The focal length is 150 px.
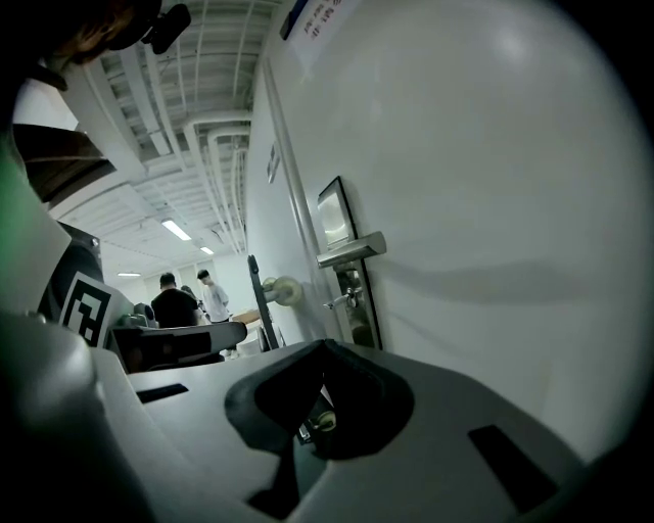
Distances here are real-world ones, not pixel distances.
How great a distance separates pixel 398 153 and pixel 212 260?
595.2cm

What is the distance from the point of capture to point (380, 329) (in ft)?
0.776

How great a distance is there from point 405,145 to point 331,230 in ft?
0.565

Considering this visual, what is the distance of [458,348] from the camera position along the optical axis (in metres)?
0.127

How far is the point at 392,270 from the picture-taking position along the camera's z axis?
0.192 metres

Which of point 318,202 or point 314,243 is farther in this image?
point 314,243

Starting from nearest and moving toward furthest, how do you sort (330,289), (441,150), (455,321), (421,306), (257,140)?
(441,150)
(455,321)
(421,306)
(330,289)
(257,140)

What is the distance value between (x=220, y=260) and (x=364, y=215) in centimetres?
571.2

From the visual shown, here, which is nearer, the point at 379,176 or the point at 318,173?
the point at 379,176

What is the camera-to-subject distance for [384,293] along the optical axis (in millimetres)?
213

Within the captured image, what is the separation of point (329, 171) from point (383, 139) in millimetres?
120

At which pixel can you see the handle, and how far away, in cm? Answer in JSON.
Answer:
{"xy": [354, 247], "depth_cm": 14.7}

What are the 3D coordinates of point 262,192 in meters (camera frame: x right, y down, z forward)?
(-0.411, -0.446, 0.890)

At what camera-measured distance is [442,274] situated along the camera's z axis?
0.135 metres

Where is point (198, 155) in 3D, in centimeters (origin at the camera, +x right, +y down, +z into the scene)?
(-113.3, -94.7, 96.3)

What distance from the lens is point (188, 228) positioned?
8.234ft

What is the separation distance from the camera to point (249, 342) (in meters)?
1.845

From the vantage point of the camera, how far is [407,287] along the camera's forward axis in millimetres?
177

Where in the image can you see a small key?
[343,299]
